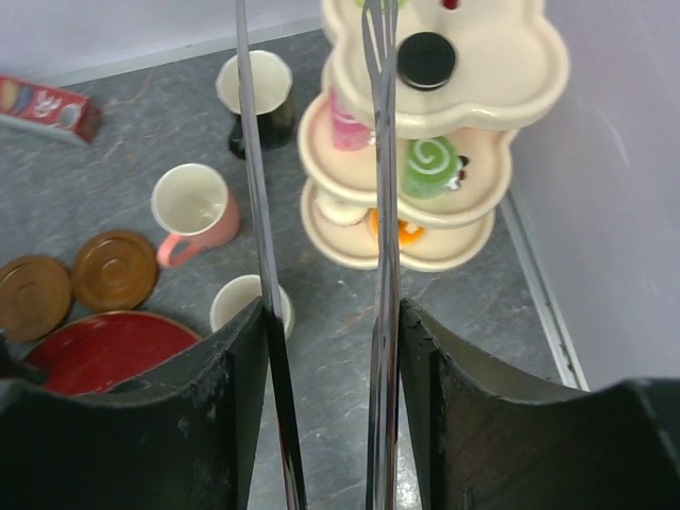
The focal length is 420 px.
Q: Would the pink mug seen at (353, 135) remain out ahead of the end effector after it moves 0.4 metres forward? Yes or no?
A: no
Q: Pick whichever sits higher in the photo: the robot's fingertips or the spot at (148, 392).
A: the robot's fingertips
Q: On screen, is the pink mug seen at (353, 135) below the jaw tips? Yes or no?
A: no
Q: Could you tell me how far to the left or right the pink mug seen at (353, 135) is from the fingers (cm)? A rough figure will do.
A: right 2 centimetres
